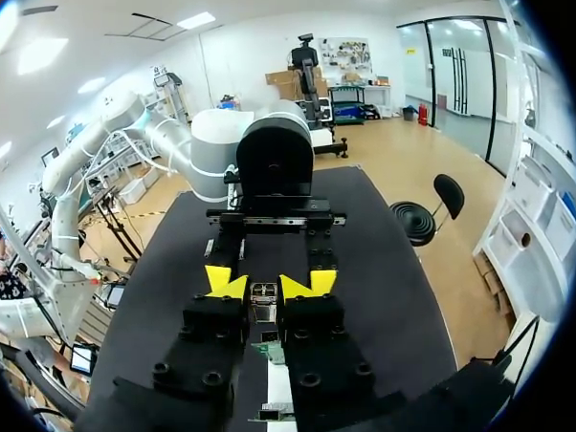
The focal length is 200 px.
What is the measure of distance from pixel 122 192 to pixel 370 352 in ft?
11.302

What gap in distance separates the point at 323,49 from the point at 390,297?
4018 mm

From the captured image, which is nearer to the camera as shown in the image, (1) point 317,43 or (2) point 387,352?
(2) point 387,352

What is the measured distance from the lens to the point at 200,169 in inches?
12.68

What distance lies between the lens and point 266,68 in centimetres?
283.4

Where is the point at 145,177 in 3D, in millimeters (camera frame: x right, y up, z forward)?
(-2291, 607, 2644)

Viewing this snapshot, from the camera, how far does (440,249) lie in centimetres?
113.9

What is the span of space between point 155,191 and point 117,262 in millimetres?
1376

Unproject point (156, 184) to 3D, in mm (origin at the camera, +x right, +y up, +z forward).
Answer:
(-2093, 478, 2710)

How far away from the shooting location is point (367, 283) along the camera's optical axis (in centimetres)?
33.4

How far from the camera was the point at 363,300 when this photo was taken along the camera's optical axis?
0.311m

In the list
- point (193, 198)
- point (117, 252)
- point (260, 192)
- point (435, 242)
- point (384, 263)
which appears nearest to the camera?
point (260, 192)

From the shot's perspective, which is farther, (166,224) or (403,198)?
(403,198)

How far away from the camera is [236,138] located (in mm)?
292

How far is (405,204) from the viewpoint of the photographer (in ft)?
3.344

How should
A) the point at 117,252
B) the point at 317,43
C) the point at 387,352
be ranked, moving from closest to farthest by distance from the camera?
the point at 387,352, the point at 117,252, the point at 317,43

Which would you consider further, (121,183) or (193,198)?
(121,183)

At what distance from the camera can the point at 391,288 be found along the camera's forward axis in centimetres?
31.5

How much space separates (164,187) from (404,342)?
10.311 ft

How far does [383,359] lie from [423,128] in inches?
159.64

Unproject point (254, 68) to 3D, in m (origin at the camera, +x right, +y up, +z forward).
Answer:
(-0.528, 2.589, 2.815)

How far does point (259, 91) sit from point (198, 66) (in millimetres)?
1284

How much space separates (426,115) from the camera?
2957mm
